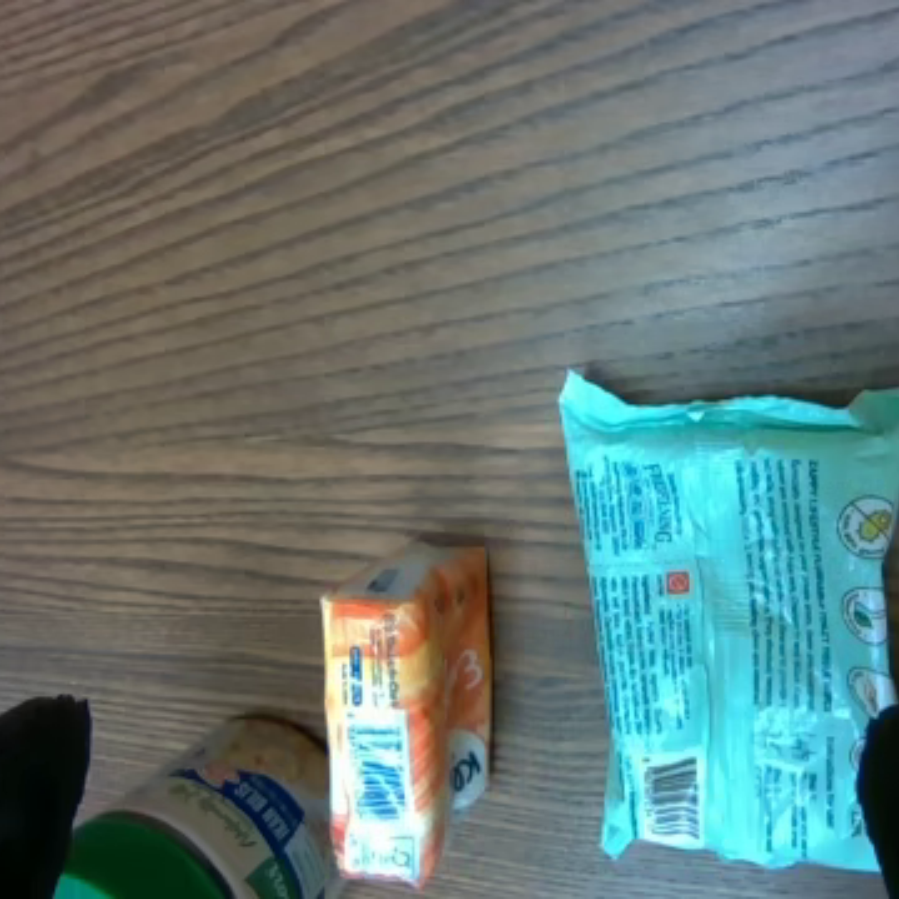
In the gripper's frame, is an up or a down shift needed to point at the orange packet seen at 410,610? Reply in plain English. You'd move down.
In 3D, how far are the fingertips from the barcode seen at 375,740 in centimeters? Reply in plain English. Estimated at 10.5 cm.
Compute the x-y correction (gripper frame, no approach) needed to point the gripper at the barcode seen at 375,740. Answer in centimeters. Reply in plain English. Move the gripper 2.5 cm left and 7.1 cm down.
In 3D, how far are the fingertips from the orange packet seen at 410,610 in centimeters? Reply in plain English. Estimated at 9.3 cm.
